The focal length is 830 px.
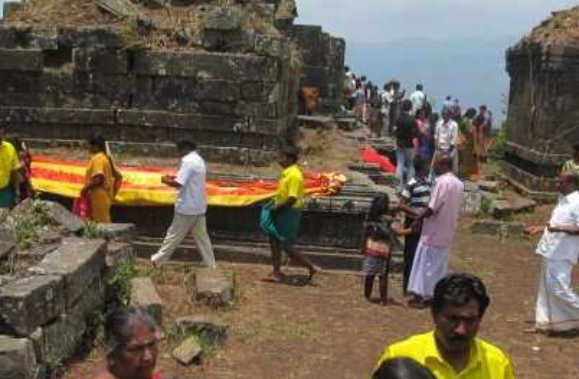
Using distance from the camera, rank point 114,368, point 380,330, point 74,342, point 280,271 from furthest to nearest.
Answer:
1. point 280,271
2. point 380,330
3. point 74,342
4. point 114,368

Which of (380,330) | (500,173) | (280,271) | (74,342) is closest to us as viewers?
(74,342)

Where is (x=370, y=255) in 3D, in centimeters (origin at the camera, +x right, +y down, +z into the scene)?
(87, 71, 882)

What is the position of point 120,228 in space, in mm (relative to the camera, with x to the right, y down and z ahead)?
(-1792, 412, 8740)

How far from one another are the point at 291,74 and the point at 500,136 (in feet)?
33.3

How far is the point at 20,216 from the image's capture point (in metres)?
7.53

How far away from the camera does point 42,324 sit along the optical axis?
589cm

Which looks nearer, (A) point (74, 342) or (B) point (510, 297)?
(A) point (74, 342)

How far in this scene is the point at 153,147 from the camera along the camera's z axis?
1208cm

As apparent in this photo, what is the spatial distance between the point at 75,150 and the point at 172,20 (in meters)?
2.47

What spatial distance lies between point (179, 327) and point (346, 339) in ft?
5.26

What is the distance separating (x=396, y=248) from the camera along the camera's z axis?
35.4ft

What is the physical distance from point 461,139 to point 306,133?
3856 millimetres

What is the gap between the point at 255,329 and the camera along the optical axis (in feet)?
25.5

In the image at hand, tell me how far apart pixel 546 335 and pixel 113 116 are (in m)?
6.85

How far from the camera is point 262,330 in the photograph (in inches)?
305

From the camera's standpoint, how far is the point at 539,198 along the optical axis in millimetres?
16651

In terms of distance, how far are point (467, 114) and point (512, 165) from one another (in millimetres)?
2035

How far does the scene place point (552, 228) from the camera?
801cm

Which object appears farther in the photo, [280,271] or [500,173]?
[500,173]

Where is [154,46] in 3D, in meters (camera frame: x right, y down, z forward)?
(-1.97, -2.08, 12.07)

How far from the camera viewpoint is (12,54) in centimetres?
1194

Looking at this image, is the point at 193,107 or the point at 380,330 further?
the point at 193,107
